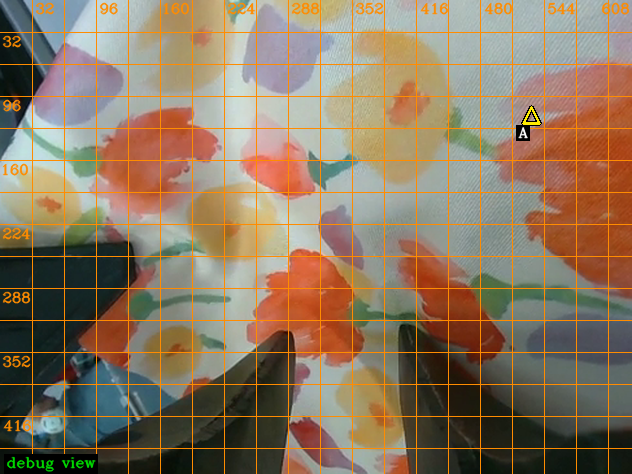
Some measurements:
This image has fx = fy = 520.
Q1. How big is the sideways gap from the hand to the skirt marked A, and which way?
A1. 3.6 centimetres to the right

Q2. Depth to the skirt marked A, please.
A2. Around 9.3 centimetres

